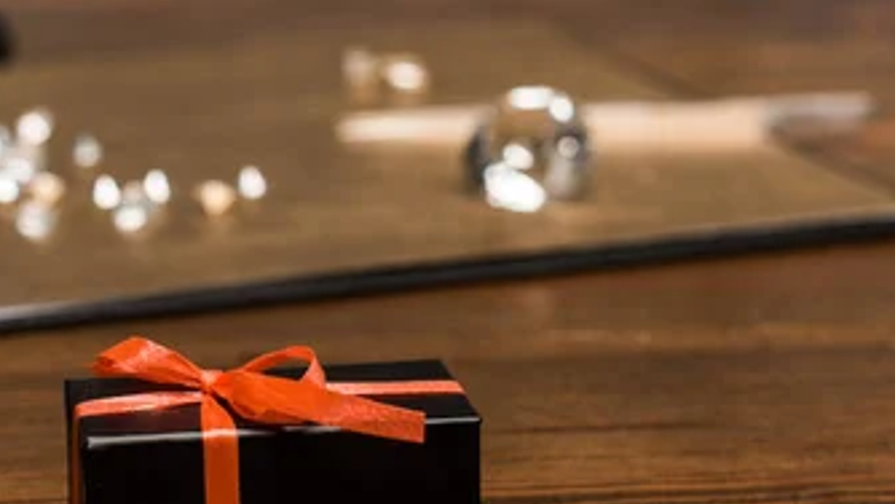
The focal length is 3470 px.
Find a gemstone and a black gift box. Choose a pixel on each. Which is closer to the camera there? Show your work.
Gemstone: pixel (531, 143), depth ≈ 81.4 cm
Black gift box: pixel (280, 502), depth ≈ 58.9 cm
Depths: 58.9 < 81.4
Closer: black gift box
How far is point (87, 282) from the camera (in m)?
0.740
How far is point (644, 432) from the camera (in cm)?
66.8
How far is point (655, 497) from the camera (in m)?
0.640
